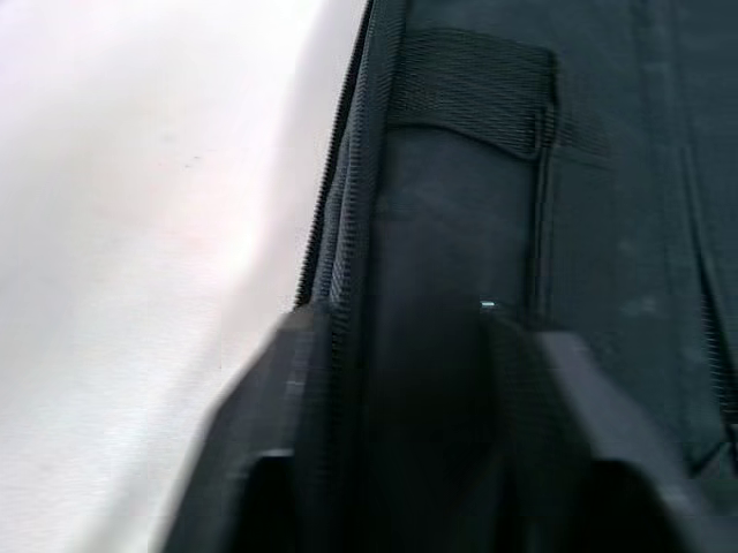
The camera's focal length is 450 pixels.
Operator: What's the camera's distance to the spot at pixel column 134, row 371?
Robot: 0.107 meters
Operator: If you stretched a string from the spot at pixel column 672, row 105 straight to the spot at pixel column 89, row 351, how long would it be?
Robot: 0.169 meters
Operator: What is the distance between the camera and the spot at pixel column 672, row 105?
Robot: 0.129 meters
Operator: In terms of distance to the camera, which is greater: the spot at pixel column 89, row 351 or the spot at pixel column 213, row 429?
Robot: The spot at pixel column 89, row 351
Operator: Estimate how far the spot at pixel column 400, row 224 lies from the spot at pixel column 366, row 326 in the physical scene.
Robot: 0.026 meters
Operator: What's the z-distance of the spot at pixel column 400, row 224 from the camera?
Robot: 0.103 meters
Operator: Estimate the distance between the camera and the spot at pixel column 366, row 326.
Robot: 0.092 meters
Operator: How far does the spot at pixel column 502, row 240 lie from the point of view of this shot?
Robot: 0.107 meters
